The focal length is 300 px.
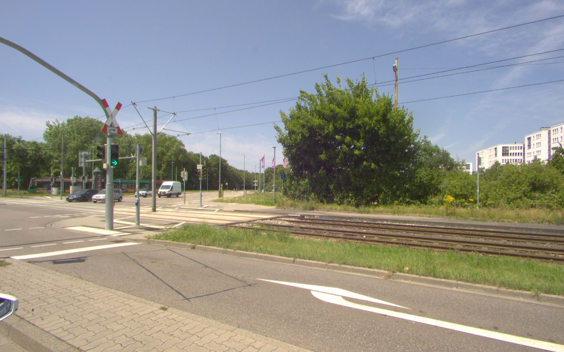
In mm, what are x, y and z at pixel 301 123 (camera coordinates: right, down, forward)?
(1569, -3968, 23557)

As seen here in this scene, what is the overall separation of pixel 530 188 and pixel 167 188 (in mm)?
48584

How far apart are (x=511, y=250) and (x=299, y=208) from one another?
16587 mm

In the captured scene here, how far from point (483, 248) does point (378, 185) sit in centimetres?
1361

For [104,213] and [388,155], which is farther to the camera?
[388,155]

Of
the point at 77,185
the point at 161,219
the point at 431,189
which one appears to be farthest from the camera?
the point at 77,185

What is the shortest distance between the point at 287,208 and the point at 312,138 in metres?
6.06

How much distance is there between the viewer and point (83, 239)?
8.97 m

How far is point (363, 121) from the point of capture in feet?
69.4

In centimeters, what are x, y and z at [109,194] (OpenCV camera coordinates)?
(-1953, 201, 3350)

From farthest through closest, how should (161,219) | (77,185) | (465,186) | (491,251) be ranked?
(77,185), (465,186), (161,219), (491,251)

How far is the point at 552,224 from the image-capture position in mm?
15894

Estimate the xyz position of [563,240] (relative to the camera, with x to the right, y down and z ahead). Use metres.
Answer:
(10.27, 2.25, 10.78)

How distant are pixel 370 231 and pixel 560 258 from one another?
5.83 meters

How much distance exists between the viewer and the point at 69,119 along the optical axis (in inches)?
3013

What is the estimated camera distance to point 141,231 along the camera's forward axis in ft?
35.3

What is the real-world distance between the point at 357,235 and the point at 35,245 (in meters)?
10.2

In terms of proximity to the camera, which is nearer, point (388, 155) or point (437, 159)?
point (388, 155)

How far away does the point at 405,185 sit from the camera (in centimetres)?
2219

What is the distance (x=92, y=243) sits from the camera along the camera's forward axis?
26.5 ft

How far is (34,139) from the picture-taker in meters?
68.3

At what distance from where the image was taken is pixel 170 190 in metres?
50.5

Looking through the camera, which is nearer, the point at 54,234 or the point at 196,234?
the point at 196,234
